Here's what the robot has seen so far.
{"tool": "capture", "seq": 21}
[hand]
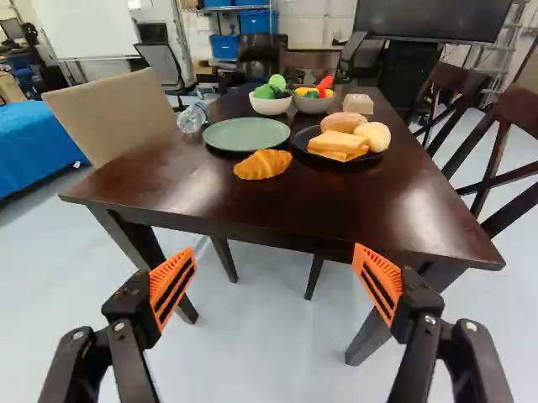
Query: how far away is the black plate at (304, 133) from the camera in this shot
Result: Depth: 24 inches.
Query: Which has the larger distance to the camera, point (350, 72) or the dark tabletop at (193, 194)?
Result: point (350, 72)
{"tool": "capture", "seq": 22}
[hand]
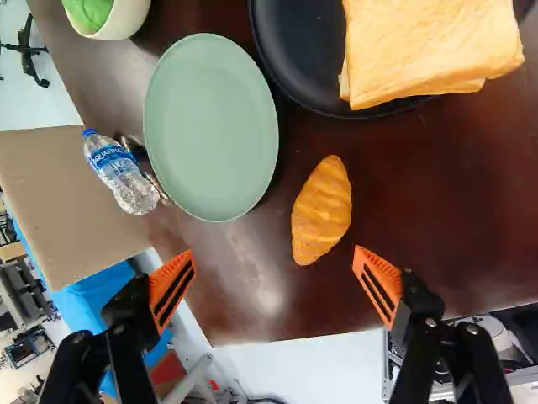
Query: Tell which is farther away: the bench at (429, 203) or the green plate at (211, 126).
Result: The green plate is farther.
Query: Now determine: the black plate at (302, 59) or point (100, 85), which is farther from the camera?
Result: Point (100, 85) sits farther back.
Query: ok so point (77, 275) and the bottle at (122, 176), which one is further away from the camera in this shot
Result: I'd go with point (77, 275).
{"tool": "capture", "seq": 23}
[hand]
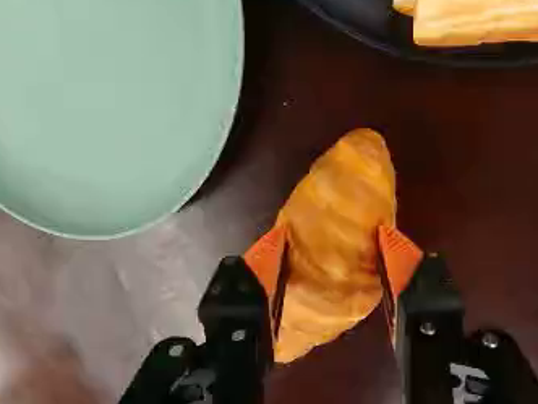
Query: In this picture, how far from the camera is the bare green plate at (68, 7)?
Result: Maybe 10 inches.
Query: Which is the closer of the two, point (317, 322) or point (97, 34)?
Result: Point (317, 322) sits closer.
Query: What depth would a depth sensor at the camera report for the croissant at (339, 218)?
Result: 7 inches or so.
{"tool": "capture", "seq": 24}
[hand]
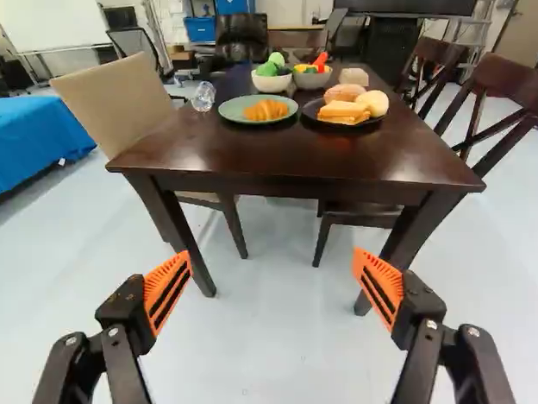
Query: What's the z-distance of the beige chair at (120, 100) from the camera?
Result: Close to 32 inches.
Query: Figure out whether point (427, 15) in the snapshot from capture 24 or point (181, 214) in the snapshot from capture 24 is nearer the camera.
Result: Point (181, 214) in the snapshot from capture 24, by the look of it.
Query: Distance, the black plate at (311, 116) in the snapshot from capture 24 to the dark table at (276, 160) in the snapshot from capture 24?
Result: That's roughly 10 inches.
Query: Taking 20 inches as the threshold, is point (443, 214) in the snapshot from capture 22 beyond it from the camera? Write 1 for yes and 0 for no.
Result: 0
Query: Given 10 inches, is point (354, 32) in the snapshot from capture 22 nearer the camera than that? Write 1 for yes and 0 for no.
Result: 1
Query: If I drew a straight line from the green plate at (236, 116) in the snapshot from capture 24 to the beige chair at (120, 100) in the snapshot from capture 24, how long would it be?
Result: Somewhere around 20 inches.
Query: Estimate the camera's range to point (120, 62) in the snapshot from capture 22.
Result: 14 inches.
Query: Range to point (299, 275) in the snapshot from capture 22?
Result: 12 inches.
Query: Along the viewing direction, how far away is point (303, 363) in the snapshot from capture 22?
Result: It's about 54 inches away.
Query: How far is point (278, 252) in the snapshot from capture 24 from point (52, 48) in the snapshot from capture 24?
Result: 215 inches
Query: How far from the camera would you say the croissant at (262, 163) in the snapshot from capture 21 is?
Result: About 17 inches.
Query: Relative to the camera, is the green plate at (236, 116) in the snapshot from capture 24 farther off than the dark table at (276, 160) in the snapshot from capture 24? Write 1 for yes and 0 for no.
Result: 1
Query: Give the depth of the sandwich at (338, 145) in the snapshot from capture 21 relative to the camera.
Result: Estimated at 18 inches.
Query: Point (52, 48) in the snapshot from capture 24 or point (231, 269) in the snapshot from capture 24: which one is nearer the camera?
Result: Should be point (231, 269) in the snapshot from capture 24.
